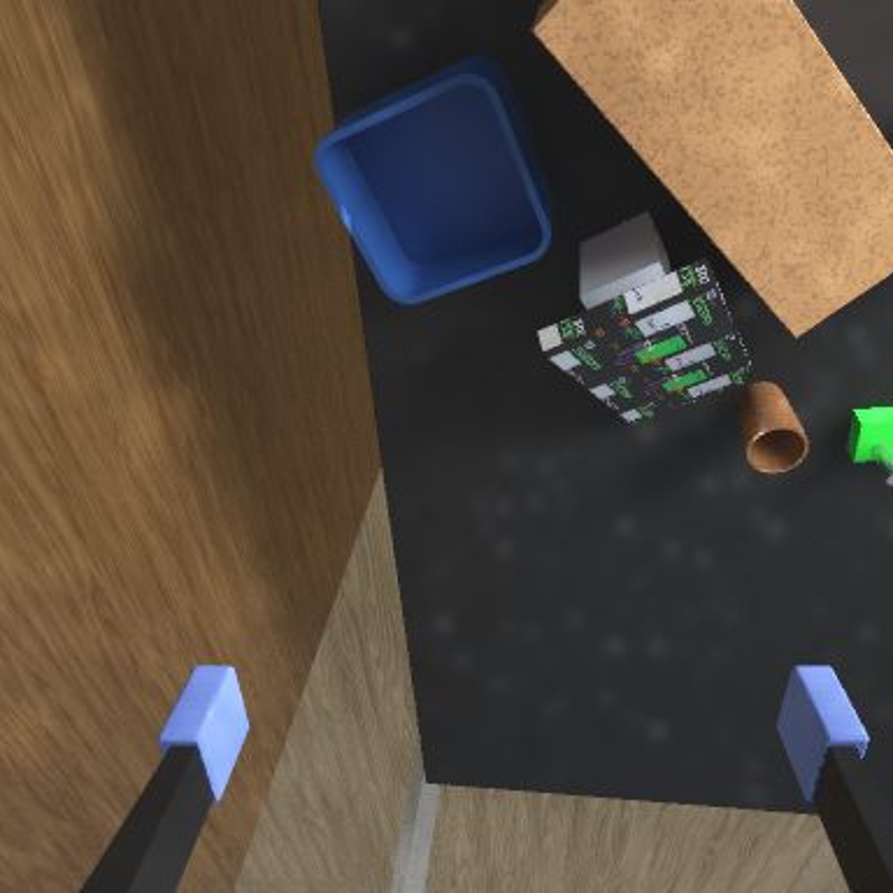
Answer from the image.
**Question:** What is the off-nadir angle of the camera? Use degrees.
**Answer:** 40

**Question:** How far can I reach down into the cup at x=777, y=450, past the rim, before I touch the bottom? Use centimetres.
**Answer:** 6

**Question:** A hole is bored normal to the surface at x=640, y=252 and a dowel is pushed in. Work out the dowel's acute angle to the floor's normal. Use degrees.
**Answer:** 90

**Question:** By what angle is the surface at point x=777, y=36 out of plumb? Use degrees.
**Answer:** 90

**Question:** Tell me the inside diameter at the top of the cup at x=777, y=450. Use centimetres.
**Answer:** 4

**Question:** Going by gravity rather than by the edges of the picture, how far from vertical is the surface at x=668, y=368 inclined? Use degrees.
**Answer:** 53

